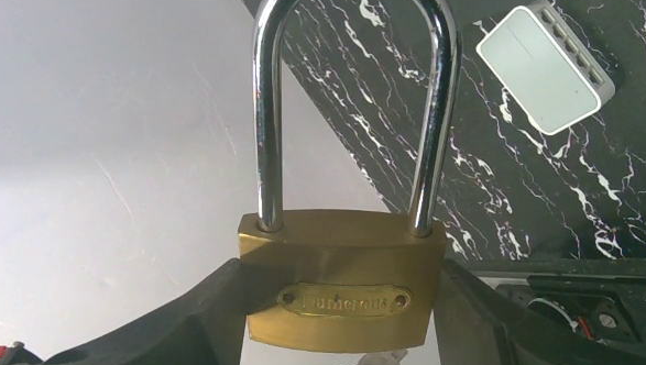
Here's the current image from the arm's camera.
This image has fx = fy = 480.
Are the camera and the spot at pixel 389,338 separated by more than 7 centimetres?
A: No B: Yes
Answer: B
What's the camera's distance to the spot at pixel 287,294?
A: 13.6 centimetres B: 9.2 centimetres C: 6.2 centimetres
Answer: A
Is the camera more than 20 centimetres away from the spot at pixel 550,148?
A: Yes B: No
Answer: A
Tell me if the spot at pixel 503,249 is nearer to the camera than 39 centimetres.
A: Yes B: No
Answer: B
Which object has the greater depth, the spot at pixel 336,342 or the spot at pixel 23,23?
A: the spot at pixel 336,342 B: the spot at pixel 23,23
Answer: B
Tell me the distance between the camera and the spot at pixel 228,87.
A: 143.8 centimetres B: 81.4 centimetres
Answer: B
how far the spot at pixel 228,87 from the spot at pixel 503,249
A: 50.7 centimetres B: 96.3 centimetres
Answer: A
